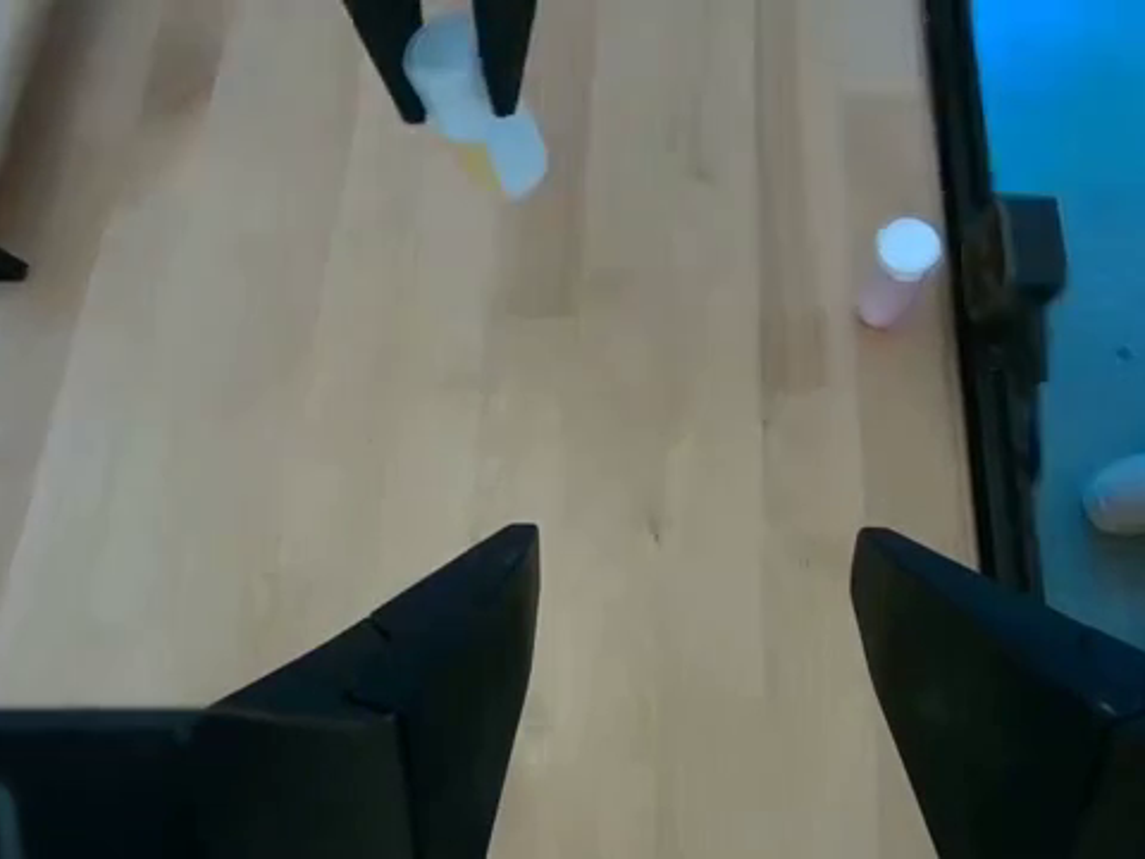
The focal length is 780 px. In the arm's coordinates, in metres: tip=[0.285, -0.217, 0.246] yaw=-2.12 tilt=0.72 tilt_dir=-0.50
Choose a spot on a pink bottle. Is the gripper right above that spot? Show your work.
Pink bottle: at (898, 270)
Going straight down, the gripper lands at: (674, 686)
Offset right in the image ~ 0.098 m
Offset up in the image ~ 0.166 m
Image right, in the arm's axes = (cos(yaw), sin(yaw)) = (cos(-2.12), sin(-2.12)) = (-0.522, -0.853)
Image up, in the arm's axes = (-sin(yaw), cos(yaw)) = (0.853, -0.522)
Move = offset right * image right + offset up * image up = 0.098 * (-0.522, -0.853) + 0.166 * (0.853, -0.522) = (0.090, -0.170) m
Goal = tip + move = (0.285, -0.217) + (0.090, -0.170) = (0.375, -0.387) m
Length of the move = sqrt(0.090**2 + (-0.170)**2) = 0.192 m
Lined up (within 0.02 m)? 0.192 >= 0.02, so no
